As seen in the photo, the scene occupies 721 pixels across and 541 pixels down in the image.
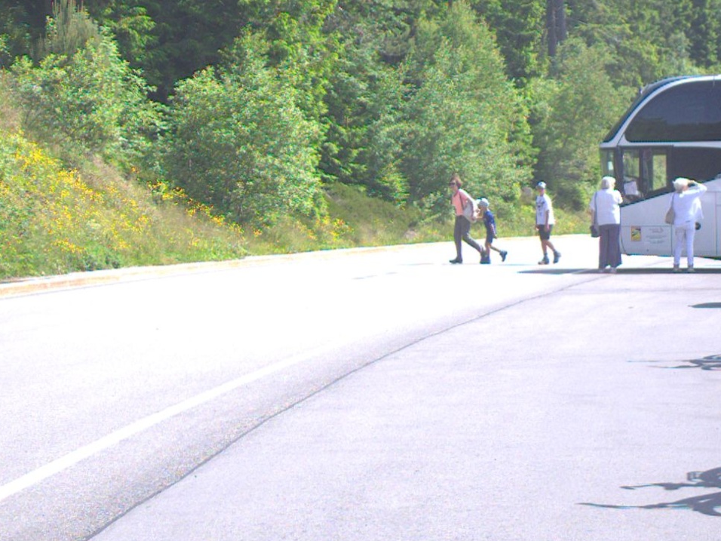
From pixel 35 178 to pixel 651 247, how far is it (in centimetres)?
1347

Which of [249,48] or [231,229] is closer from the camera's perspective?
[231,229]

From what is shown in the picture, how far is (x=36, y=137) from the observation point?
177 ft

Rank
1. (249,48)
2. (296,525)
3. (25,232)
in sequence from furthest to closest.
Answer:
1. (249,48)
2. (25,232)
3. (296,525)

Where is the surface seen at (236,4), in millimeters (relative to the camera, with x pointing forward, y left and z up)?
(71574, 3435, 7335)

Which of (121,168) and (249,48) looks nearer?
(121,168)

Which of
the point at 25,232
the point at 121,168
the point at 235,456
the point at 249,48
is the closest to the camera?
the point at 235,456

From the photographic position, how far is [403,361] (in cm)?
2048

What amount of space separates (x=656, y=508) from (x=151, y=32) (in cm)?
5906

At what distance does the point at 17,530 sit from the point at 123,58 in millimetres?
51223

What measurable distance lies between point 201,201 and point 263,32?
10802 millimetres

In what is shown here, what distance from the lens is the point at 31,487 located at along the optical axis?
12375mm

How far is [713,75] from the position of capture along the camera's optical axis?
45224 millimetres

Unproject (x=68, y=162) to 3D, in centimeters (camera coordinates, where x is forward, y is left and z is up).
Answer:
(5534, 628, 230)

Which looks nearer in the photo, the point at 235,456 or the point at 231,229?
the point at 235,456

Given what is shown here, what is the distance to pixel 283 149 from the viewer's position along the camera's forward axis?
64232mm

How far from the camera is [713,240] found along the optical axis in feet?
145

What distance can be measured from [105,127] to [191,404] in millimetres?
42082

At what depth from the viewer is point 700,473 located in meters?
12.4

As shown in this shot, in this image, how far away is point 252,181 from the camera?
65.5 m

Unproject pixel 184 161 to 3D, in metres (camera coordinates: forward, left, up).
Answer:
(64.29, 4.38, 2.71)

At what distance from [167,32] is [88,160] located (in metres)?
13.7

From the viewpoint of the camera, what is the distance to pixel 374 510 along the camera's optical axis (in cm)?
1128
